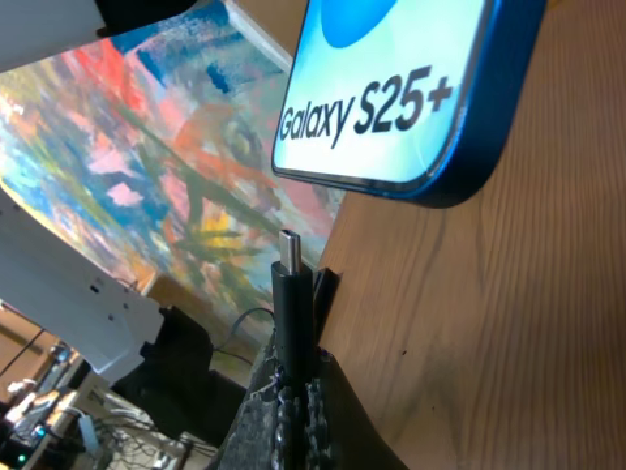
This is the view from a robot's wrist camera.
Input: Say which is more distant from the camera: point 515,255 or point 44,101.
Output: point 44,101
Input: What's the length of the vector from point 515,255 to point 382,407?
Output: roughly 6 inches
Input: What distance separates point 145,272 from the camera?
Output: roughly 65 inches
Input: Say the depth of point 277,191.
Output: roughly 41 inches
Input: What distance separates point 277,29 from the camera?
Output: roughly 28 inches
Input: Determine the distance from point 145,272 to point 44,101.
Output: roughly 31 inches
